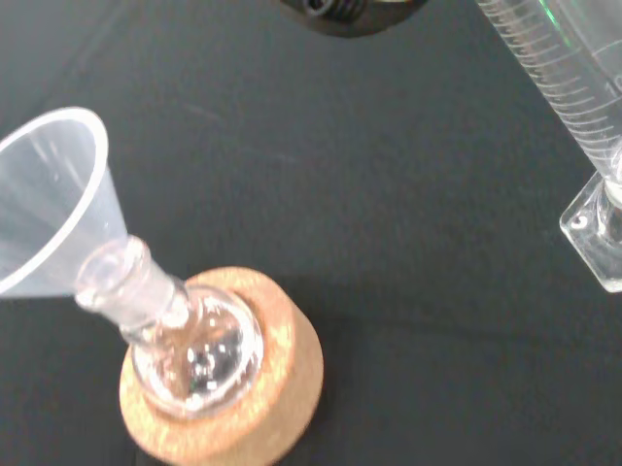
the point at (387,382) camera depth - 23 centimeters
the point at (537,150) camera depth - 27 centimeters
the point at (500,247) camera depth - 25 centimeters
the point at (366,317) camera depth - 25 centimeters
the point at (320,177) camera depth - 32 centimeters
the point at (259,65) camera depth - 40 centimeters
